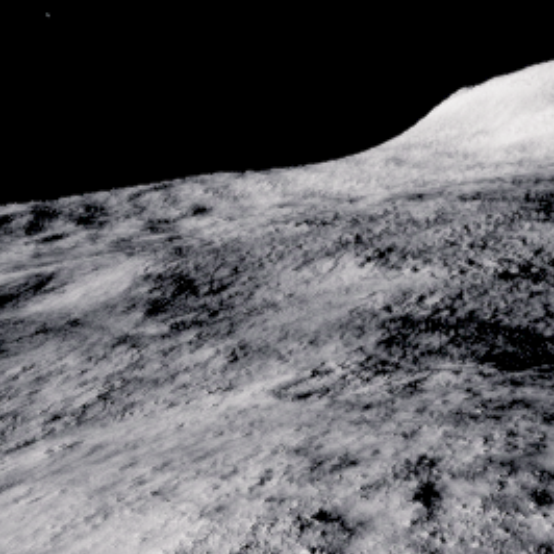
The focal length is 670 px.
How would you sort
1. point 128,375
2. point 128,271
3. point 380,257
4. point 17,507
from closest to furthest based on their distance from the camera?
point 17,507
point 128,375
point 380,257
point 128,271

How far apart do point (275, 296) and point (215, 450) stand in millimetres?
38617

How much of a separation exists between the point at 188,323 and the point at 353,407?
30705 millimetres

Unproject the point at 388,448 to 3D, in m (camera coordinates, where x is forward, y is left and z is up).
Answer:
(9.38, -1.62, -2.44)

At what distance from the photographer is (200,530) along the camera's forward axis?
744 centimetres

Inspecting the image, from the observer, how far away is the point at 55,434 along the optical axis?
22027mm

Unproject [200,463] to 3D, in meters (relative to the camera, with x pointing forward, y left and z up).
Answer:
(11.90, 1.21, -3.21)

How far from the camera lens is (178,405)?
2304 cm

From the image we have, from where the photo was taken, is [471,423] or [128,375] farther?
[128,375]

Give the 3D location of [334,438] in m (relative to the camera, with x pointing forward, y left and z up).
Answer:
(11.23, -1.02, -2.71)

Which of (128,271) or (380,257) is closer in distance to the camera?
(380,257)

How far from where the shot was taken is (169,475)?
11.4m

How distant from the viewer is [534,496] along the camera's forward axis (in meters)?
6.00

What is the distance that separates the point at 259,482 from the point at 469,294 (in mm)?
32852

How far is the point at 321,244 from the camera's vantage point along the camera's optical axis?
71759 mm

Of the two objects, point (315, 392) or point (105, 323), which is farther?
point (105, 323)

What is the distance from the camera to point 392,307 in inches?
1549

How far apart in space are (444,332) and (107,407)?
578 inches

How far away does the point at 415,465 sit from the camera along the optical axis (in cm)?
802

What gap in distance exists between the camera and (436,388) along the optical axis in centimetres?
1618

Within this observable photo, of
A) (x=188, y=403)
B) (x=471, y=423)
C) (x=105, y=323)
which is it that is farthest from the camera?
(x=105, y=323)

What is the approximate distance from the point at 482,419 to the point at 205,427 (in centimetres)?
827

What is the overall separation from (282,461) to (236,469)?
2.45ft
